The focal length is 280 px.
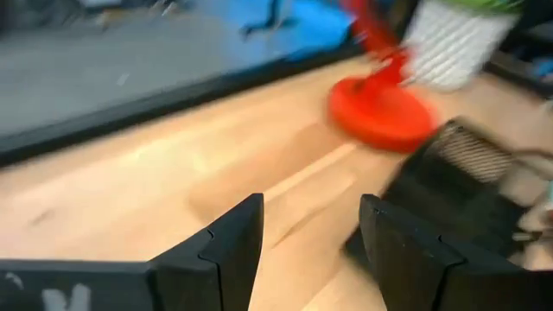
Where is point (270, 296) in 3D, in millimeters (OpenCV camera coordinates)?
(-6, 96, 193)

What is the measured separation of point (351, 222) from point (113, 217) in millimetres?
197

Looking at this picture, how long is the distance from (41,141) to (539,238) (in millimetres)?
478

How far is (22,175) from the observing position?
223mm

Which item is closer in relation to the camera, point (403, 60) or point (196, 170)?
point (196, 170)

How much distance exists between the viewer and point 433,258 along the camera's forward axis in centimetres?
6.0

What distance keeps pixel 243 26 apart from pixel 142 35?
3.290ft

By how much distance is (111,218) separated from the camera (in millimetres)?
211

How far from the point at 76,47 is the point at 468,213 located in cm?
256.1

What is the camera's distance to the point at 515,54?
0.805 meters

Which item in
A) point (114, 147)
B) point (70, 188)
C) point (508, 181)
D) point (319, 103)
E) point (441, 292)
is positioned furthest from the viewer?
point (319, 103)

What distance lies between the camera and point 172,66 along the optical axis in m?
2.067

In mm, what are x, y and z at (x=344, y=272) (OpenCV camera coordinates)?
(51, 89, 217)

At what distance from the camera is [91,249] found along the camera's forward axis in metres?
0.192

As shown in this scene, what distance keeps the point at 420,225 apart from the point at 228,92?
1.058 ft

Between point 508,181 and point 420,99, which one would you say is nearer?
point 508,181

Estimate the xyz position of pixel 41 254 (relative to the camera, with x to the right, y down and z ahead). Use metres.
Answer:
(-0.157, 0.064, 0.184)

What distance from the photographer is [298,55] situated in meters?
0.459

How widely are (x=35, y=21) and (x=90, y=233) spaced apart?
2.802 m

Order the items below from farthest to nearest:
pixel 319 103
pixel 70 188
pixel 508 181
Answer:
pixel 319 103, pixel 508 181, pixel 70 188

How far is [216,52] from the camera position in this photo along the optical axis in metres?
2.352

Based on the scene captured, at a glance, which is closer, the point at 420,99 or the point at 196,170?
the point at 196,170

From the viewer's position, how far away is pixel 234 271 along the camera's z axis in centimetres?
6.8
